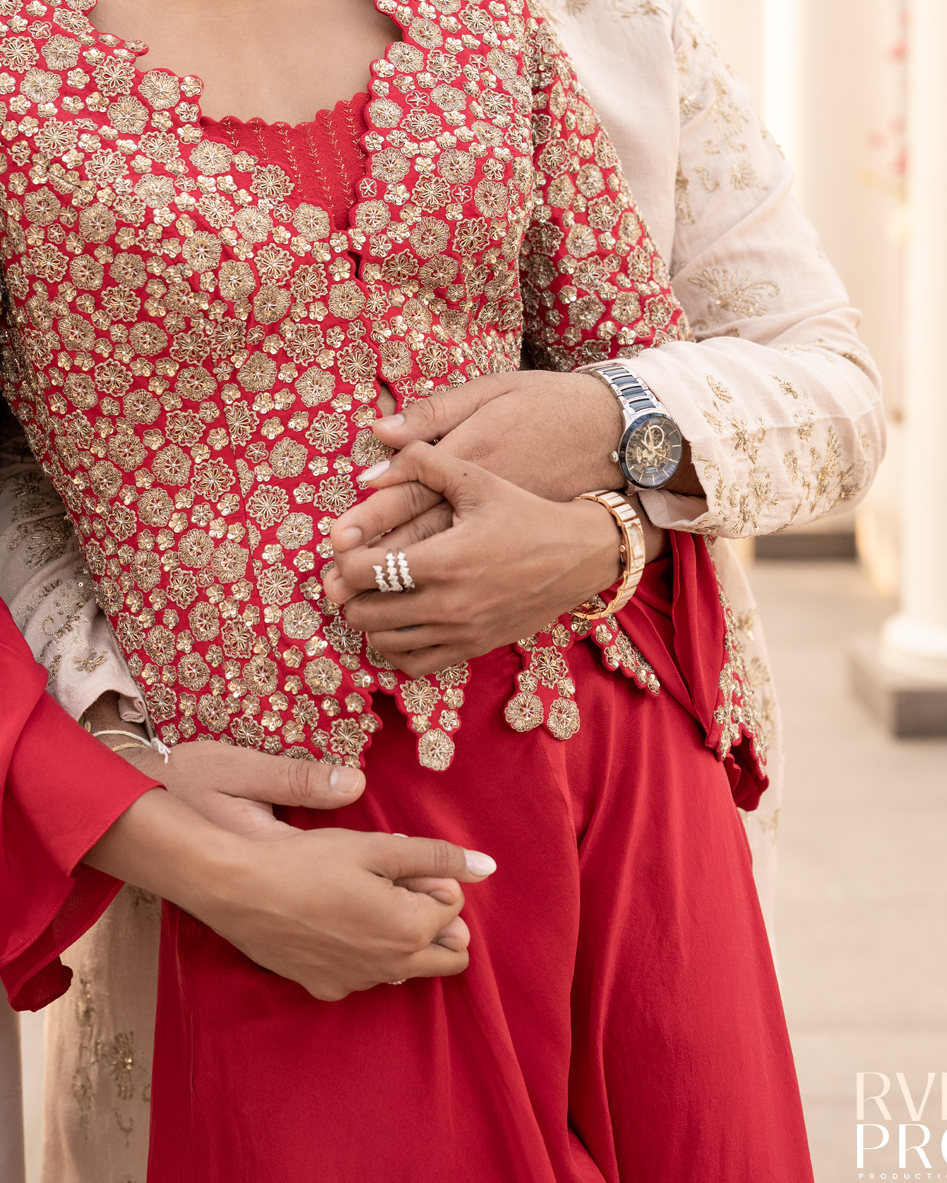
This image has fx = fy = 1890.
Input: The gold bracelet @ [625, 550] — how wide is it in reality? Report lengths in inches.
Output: About 2.2 inches
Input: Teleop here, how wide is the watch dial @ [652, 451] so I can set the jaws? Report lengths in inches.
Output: About 1.4 inches
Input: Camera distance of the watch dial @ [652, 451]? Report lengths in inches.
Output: About 35.7 inches
